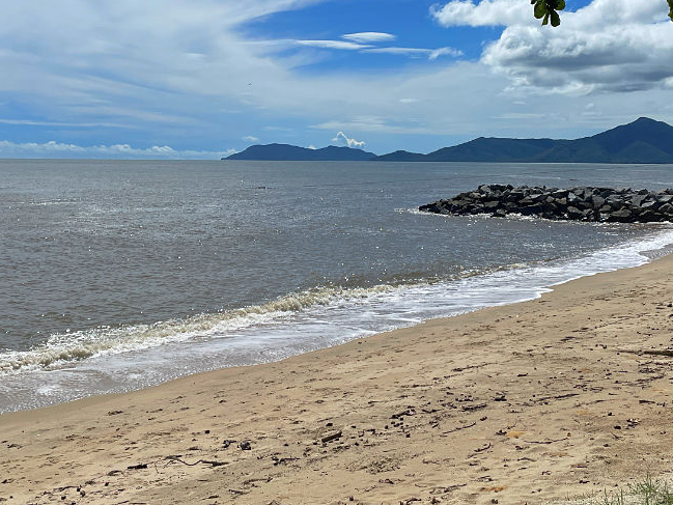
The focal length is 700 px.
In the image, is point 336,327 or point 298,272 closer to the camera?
point 336,327

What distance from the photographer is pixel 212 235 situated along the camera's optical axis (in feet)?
112

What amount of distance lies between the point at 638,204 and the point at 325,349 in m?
34.3

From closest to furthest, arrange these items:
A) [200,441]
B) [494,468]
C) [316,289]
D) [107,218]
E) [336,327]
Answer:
[494,468] → [200,441] → [336,327] → [316,289] → [107,218]

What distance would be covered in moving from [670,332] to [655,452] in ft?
17.3

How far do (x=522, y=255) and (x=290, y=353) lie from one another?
15.5 metres

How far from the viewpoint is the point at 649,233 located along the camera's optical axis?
32.7 m

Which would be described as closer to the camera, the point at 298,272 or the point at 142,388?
the point at 142,388

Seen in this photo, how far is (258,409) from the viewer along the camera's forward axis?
8.58m

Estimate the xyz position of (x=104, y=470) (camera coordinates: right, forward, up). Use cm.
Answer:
(-226, 687, -212)

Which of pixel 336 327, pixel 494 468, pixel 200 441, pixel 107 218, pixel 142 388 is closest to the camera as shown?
pixel 494 468

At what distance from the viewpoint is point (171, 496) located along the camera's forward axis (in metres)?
5.95

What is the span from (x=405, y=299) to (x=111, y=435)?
405 inches

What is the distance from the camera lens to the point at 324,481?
5.88 meters

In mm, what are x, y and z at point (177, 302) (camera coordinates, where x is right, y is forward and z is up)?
(-3952, 17473, -1241)

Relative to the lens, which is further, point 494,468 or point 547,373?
point 547,373

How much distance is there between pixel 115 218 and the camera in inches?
1823

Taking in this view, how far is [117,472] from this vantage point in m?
6.75

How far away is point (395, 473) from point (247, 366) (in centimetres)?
587

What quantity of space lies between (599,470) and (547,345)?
5.11 meters

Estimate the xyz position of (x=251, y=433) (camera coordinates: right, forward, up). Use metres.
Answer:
(-0.91, 7.55, -1.95)

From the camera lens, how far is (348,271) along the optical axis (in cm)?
2209

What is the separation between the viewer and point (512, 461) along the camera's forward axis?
5.85 m
